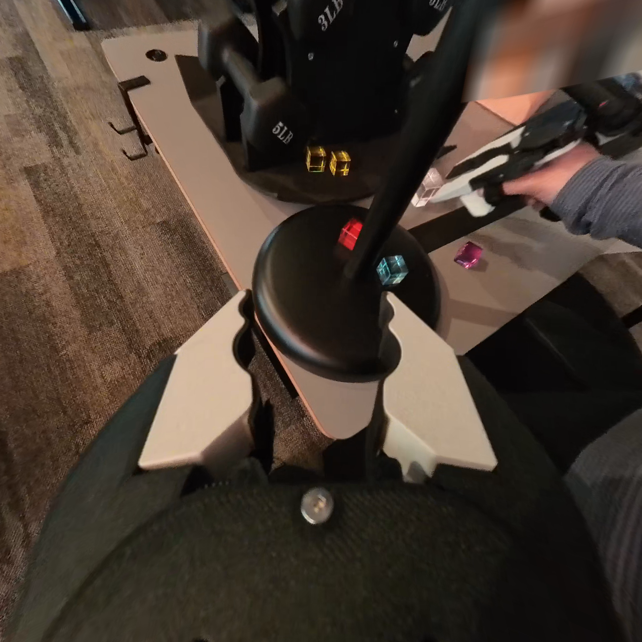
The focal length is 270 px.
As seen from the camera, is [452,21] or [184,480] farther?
[452,21]

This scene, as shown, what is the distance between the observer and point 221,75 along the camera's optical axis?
0.36m

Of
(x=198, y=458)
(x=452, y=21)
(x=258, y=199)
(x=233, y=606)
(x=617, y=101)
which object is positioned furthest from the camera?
(x=258, y=199)

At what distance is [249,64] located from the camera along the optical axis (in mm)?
335

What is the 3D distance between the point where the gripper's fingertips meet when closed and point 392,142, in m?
0.46

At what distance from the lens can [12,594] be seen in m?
0.68

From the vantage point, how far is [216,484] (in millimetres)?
65

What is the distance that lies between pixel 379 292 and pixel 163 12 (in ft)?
8.68

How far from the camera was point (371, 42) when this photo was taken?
0.34 metres

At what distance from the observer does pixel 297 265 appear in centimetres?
32.0

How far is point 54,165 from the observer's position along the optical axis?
1.17 m

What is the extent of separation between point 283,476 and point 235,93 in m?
0.89

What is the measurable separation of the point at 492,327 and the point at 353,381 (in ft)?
0.72

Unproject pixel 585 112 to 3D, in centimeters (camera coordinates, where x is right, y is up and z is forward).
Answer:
(24.2, 19.1, 24.6)

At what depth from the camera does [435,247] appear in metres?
0.41

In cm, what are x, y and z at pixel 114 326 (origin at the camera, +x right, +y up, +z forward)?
(-73.5, -2.1, 95.7)

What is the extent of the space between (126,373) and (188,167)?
0.80m

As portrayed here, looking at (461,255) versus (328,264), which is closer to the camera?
(328,264)

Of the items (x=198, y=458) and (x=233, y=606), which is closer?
(x=233, y=606)

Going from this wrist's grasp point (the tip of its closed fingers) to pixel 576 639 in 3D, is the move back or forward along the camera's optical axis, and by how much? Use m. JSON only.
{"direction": "back", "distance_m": 0.115}

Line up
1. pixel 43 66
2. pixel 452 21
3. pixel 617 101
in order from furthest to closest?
pixel 43 66
pixel 617 101
pixel 452 21

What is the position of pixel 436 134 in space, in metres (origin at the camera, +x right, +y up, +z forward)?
(0.068, 0.109, 0.157)

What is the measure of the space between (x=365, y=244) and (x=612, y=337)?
2.745ft

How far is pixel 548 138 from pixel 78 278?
4.421ft

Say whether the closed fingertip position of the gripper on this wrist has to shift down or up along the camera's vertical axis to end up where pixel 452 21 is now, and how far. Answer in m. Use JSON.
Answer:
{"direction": "up", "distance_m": 0.119}

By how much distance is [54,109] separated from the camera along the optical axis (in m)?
1.29

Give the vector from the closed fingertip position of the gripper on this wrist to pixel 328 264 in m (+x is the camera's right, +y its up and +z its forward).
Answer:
(0.009, 0.053, 0.175)
